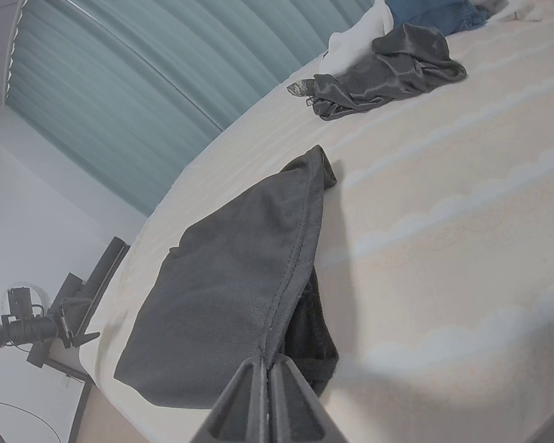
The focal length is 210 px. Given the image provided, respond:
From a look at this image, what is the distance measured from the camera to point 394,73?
206mm

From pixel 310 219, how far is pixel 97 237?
287.8 cm

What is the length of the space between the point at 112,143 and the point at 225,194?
218.1cm

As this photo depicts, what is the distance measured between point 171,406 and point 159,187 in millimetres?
2405

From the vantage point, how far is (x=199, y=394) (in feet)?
0.392

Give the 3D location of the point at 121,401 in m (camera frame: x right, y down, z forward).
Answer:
(-0.227, 0.259, 0.200)

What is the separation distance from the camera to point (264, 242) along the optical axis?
174 mm

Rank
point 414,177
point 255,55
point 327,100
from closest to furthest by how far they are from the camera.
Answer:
point 414,177 → point 327,100 → point 255,55

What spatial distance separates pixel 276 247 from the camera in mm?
162

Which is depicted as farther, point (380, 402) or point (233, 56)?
point (233, 56)

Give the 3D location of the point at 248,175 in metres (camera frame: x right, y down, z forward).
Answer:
(-0.053, -0.086, 0.392)

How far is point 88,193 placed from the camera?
76.63 inches

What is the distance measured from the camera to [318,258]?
0.159 metres

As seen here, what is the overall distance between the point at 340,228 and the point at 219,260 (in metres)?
0.116

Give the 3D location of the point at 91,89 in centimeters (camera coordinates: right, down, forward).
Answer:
(-160.3, -124.3, 135.4)

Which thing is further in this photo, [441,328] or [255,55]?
[255,55]

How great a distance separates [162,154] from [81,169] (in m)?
1.220

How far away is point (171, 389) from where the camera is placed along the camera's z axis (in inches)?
5.19

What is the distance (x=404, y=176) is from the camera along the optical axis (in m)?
0.153

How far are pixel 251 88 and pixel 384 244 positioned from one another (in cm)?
165.7

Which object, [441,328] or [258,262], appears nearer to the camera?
[441,328]

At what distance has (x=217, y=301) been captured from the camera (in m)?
0.158

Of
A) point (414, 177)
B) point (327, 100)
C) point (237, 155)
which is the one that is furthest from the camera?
point (237, 155)
